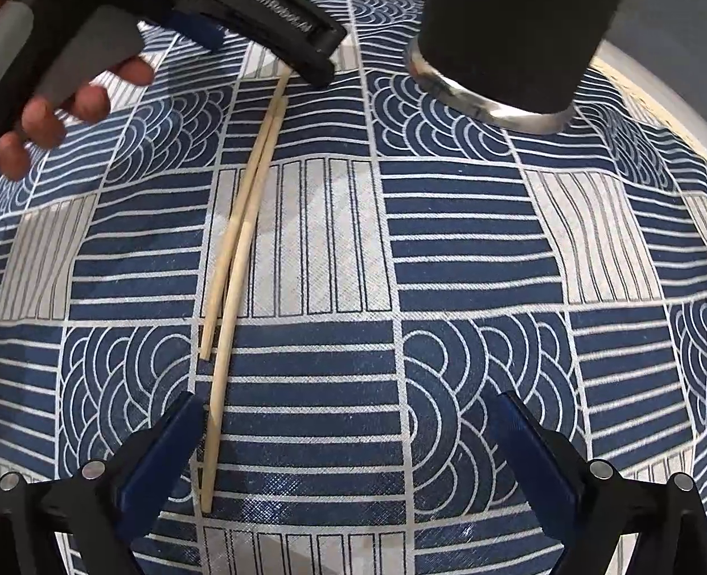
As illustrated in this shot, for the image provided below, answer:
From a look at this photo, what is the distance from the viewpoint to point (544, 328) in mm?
121

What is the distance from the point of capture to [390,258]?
5.18 inches

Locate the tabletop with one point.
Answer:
[458, 273]

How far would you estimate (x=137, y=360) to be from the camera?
0.378ft

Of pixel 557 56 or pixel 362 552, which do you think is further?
pixel 557 56

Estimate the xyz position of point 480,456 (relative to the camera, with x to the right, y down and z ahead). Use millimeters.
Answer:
(44, 57, 104)

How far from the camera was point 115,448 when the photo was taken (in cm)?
10.1

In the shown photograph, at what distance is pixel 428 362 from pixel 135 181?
16.2cm

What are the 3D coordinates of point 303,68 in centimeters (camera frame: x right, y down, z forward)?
(-2.3, -10.6, 14.4)

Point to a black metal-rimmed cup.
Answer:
[515,17]

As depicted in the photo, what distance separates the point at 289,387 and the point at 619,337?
138mm

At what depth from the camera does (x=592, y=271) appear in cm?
13.1

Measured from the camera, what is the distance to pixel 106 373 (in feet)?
0.369

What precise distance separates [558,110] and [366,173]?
12.5 centimetres

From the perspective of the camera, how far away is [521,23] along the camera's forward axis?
0.368 feet

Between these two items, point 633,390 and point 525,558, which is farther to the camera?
point 633,390

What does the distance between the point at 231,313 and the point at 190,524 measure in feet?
0.263

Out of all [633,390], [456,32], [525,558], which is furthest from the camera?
[456,32]

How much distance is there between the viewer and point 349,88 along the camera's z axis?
0.564 ft
